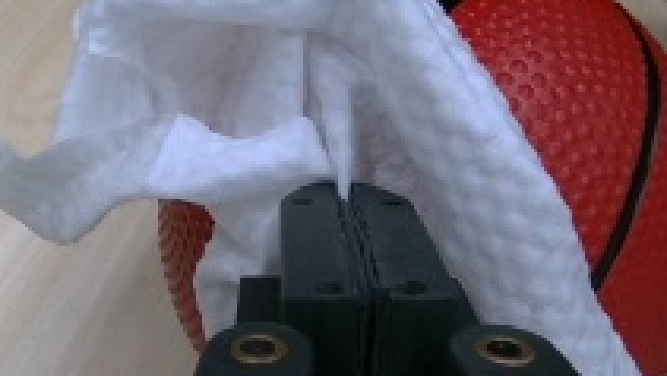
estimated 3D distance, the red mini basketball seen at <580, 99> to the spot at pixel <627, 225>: 0.9 inches
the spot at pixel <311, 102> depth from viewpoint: 4.9 inches
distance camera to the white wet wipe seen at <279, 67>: 4.7 inches
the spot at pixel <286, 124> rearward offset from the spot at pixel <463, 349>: 2.0 inches
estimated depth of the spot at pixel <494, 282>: 4.0 inches
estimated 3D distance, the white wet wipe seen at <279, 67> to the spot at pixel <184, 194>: 1.1 inches
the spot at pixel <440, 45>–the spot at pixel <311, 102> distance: 1.3 inches
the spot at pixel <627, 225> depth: 4.6 inches
